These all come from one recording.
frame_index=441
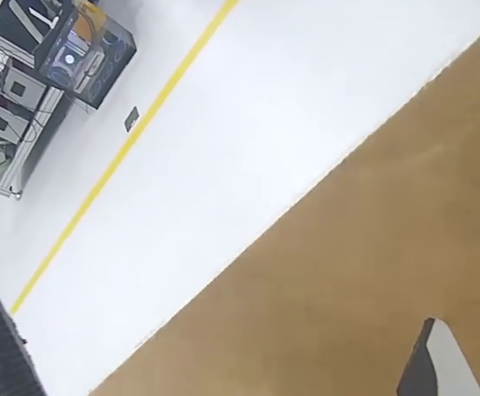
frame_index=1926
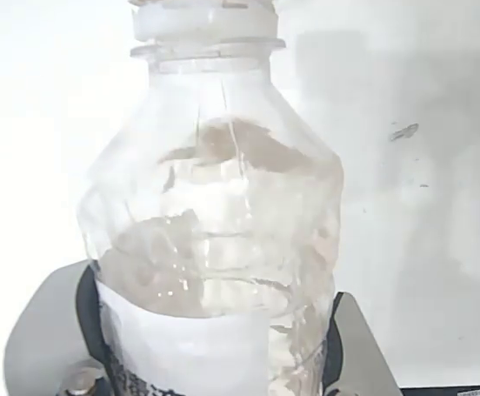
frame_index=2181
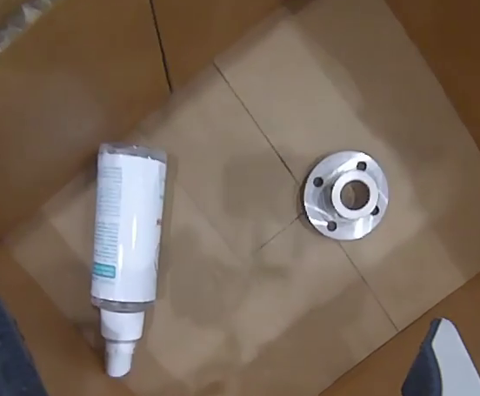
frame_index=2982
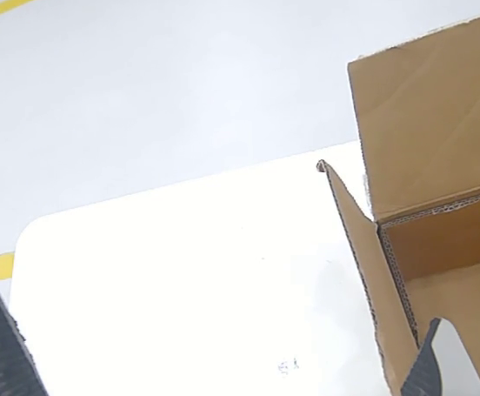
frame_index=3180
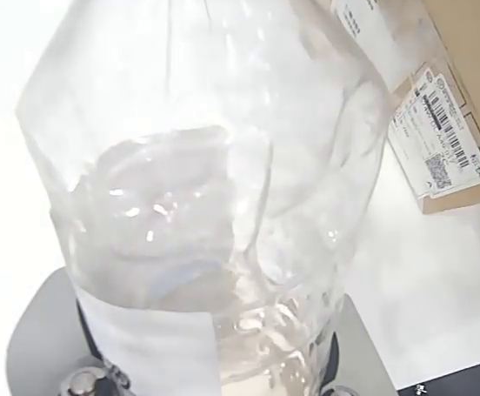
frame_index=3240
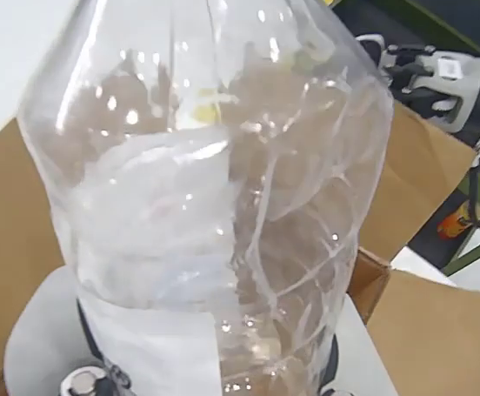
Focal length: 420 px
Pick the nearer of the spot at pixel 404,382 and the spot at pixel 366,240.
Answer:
the spot at pixel 404,382
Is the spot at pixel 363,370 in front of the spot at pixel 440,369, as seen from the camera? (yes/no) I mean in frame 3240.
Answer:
yes
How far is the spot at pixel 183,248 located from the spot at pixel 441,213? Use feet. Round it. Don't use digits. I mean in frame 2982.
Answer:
one foot
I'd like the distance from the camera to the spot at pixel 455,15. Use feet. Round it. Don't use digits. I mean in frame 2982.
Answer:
five feet
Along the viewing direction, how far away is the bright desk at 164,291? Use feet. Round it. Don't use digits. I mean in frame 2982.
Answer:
two feet
